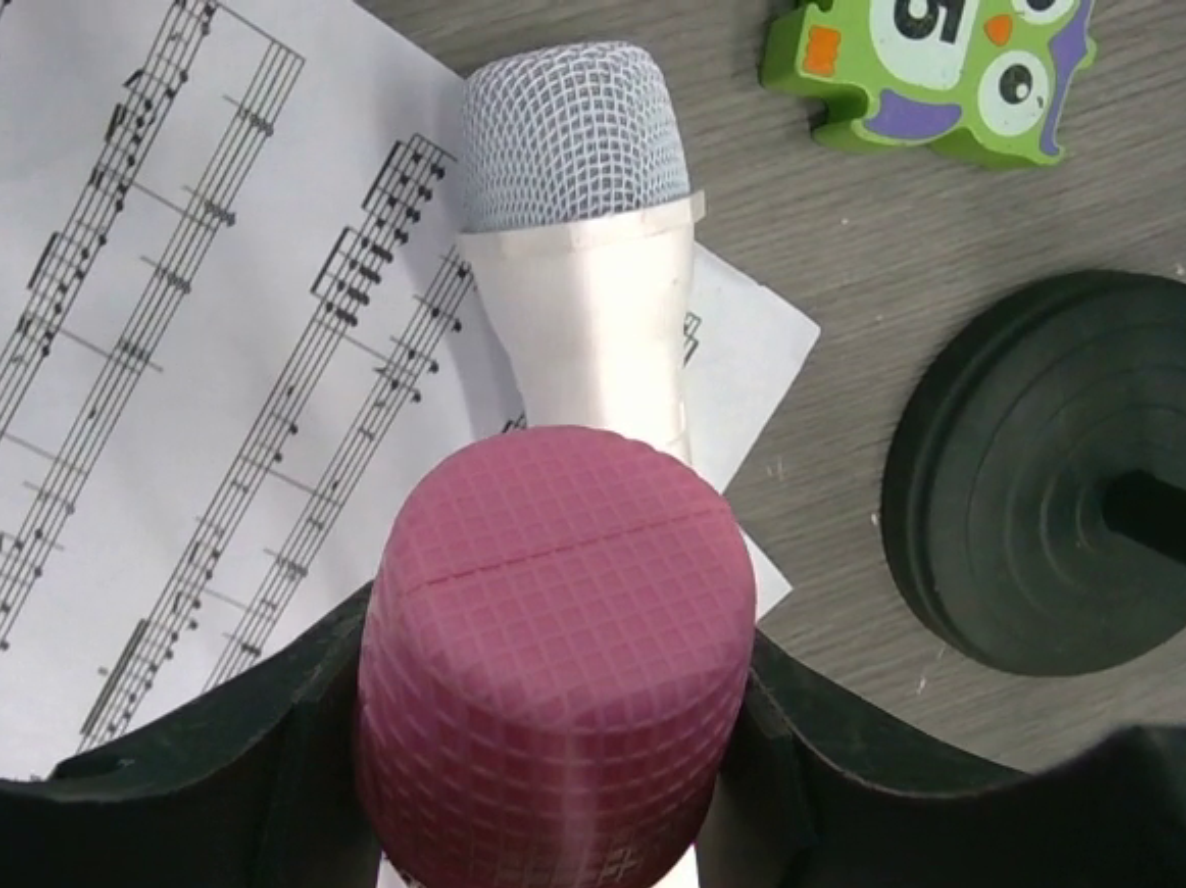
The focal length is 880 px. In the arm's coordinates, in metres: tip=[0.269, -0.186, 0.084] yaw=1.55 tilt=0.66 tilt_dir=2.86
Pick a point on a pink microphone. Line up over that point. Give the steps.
Pink microphone: at (556, 654)
Where the gripper would land: (535, 601)
Gap right in the picture ≈ -0.011 m (measured in the arm's xy plane; from this camera angle, the point appears right of the landing spot)
Gap up in the picture ≈ 0.022 m (measured in the arm's xy plane; from this camera angle, the point appears below the landing spot)
Picture right, in the arm's axes = (cos(yaw), sin(yaw)) = (cos(1.55), sin(1.55)) = (0.021, 1.000)
Picture up, in the arm's axes = (-sin(yaw), cos(yaw)) = (-1.000, 0.021)
Move = gap right × picture right + gap up × picture up = -0.011 × (0.021, 1.000) + 0.022 × (-1.000, 0.021) = (-0.022, -0.011) m
Goal = tip + move = (0.269, -0.186) + (-0.022, -0.011) = (0.247, -0.197) m
Distance to move = √((-0.022)² + (-0.011)²) = 0.025 m
Lined up before the move (within 0.02 m)? 0.025 ≥ 0.02, so no
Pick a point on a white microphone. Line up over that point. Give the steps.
White microphone: at (584, 266)
Where the gripper would land: (535, 601)
Gap right in the picture ≈ 0.012 m
Gap up in the picture ≈ 0.055 m
Picture right, in the arm's axes = (cos(yaw), sin(yaw)) = (cos(1.55), sin(1.55)) = (0.021, 1.000)
Picture up, in the arm's axes = (-sin(yaw), cos(yaw)) = (-1.000, 0.021)
Move = gap right × picture right + gap up × picture up = 0.012 × (0.021, 1.000) + 0.055 × (-1.000, 0.021) = (-0.055, 0.013) m
Goal = tip + move = (0.269, -0.186) + (-0.055, 0.013) = (0.214, -0.173) m
Distance to move = √((-0.055)² + 0.013²) = 0.057 m
Lined up before the move (within 0.02 m)? 0.057 ≥ 0.02, so no
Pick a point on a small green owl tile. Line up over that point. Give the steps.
Small green owl tile: at (931, 74)
Where the gripper would land: (535, 601)
Gap right in the picture ≈ 0.093 m
Gap up in the picture ≈ 0.096 m
Picture right, in the arm's axes = (cos(yaw), sin(yaw)) = (cos(1.55), sin(1.55)) = (0.021, 1.000)
Picture up, in the arm's axes = (-sin(yaw), cos(yaw)) = (-1.000, 0.021)
Move = gap right × picture right + gap up × picture up = 0.093 × (0.021, 1.000) + 0.096 × (-1.000, 0.021) = (-0.094, 0.095) m
Goal = tip + move = (0.269, -0.186) + (-0.094, 0.095) = (0.175, -0.091) m
Distance to move = √((-0.094)² + 0.095²) = 0.134 m
Lined up before the move (within 0.02 m)? 0.134 ≥ 0.02, so no
